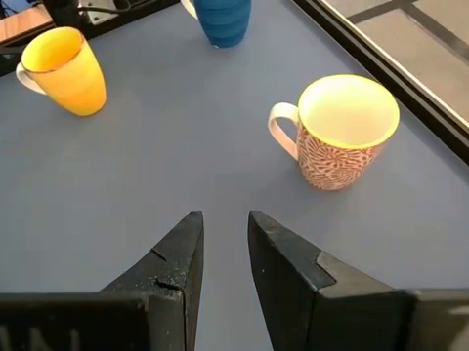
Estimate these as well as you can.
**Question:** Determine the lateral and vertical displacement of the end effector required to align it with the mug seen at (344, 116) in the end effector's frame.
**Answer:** Right by 11.7 cm; up by 0.5 cm.

